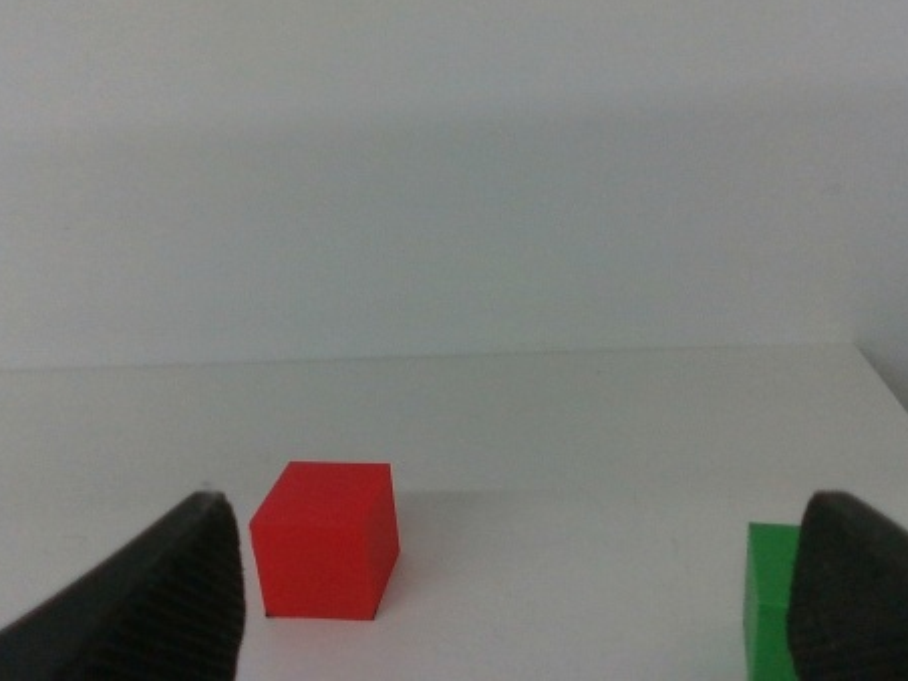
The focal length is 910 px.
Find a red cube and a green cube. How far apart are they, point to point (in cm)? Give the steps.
Red cube: pixel (323, 522), depth ≈ 38.7 cm
Green cube: pixel (772, 538), depth ≈ 34.9 cm
Difference across the image ≈ 17.8 cm
Depth difference = 38.7 - 34.9 = 3.8 cm
Straight-line distance = sqrt(difference across the image^2 + depth difference^2) = sqrt(17.8^2 + 3.8^2) = 18.2 cm
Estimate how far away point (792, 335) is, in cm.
63.0
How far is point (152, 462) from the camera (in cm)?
52.4
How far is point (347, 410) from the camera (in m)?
0.570
